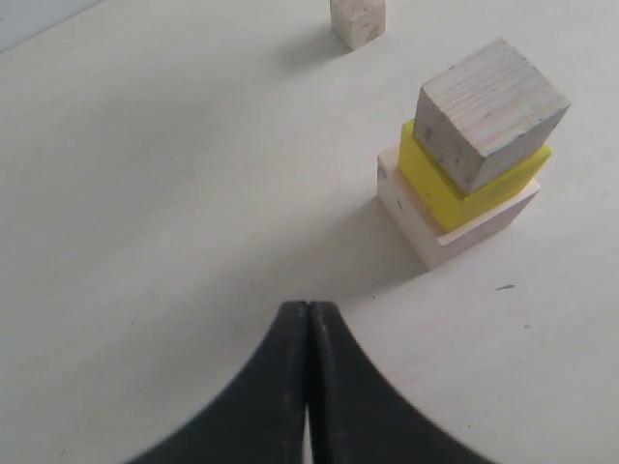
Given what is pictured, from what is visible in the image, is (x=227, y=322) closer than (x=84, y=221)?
Yes

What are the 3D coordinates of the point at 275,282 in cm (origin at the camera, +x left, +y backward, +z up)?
(2.8, -40.8, -6.2)

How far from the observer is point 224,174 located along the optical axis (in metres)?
0.45

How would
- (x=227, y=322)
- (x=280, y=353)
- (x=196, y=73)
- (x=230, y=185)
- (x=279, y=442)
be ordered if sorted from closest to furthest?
(x=279, y=442), (x=280, y=353), (x=227, y=322), (x=230, y=185), (x=196, y=73)

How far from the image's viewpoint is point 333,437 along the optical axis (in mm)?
65

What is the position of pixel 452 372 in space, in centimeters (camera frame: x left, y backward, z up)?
(-11.0, -36.5, -12.3)

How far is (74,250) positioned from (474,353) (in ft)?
1.18

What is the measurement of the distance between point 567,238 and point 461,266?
87 millimetres

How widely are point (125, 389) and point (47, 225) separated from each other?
0.578 feet

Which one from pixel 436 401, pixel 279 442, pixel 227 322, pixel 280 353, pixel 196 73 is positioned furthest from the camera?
pixel 196 73

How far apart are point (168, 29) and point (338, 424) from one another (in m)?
0.53

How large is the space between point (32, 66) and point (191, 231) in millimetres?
284

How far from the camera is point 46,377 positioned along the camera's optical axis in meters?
0.41

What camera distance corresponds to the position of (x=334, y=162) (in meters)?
0.44

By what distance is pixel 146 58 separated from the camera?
514mm

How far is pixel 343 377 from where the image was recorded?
82 mm

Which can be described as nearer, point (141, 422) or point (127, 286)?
point (141, 422)

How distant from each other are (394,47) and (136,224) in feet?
0.99

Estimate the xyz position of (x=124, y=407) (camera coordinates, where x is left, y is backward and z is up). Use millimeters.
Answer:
(148, -389, -159)

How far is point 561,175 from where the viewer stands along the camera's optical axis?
407 millimetres

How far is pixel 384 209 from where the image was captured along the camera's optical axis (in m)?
0.42

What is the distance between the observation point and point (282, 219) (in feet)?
1.40
